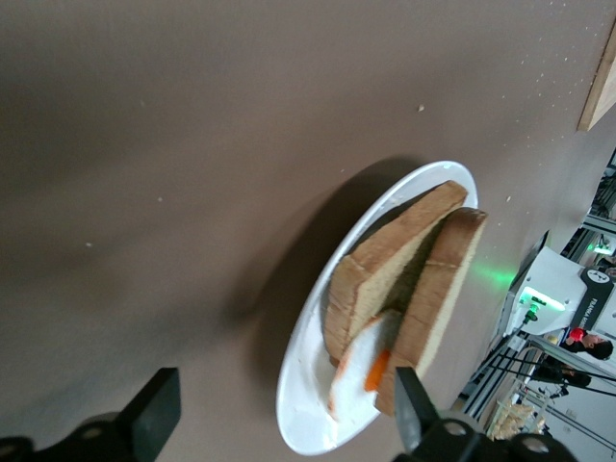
Depth-wise, along the approach, the plate at pixel column 309, row 428 lies in front of the fingers by 6.5 centimetres.
From the hand camera's perspective, the plate at pixel column 309, row 428 is offset from the gripper centerline by 6.6 centimetres down.
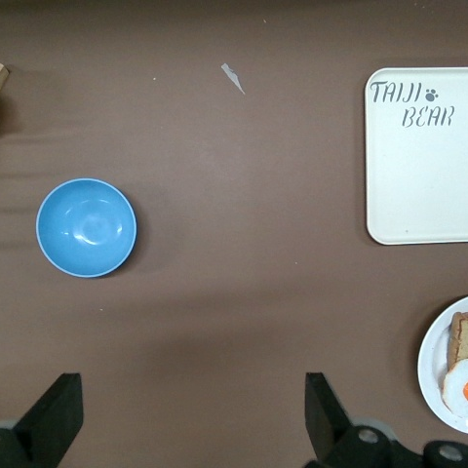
Depth-wise, along the approach, the blue bowl at pixel column 86, row 226 lies in front of the fingers by 38.8 centimetres.
From the hand camera's perspective, the blue bowl at pixel column 86, row 226 is offset from the gripper centerline by 4.5 centimetres up.
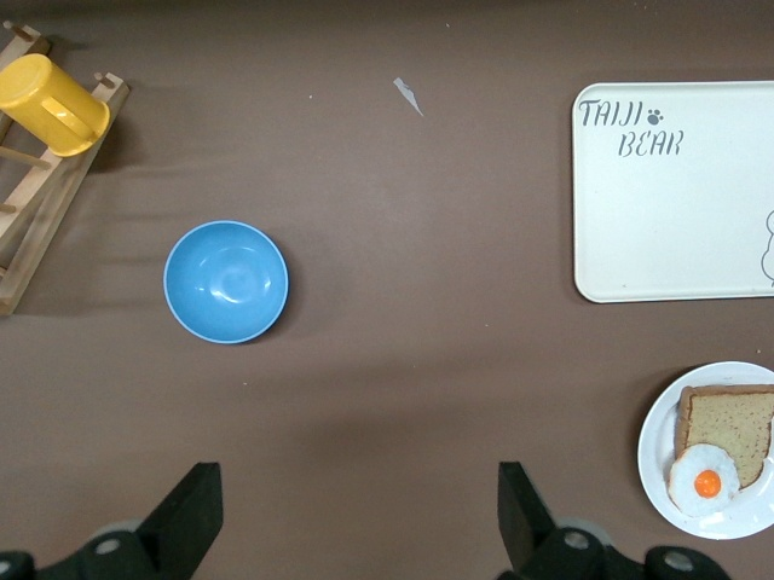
Depth-wise, along the approach, the blue bowl at pixel column 224, row 271 lies in front of the fingers by 38.5 centimetres.
From the hand camera's perspective, the blue bowl at pixel column 224, row 271 is offset from the gripper centerline by 5.7 centimetres up.
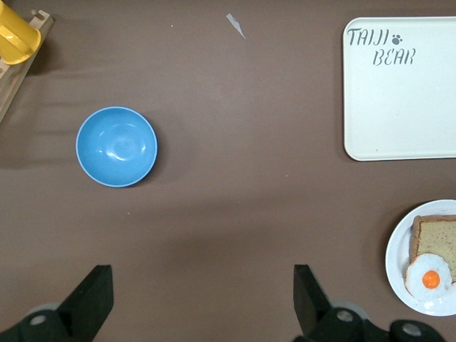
Depth-wise, along the approach, the blue bowl at pixel column 115, row 139 lies in front of the fingers by 38.7 centimetres.
From the hand camera's perspective, the blue bowl at pixel column 115, row 139 is offset from the gripper centerline by 5.7 centimetres up.
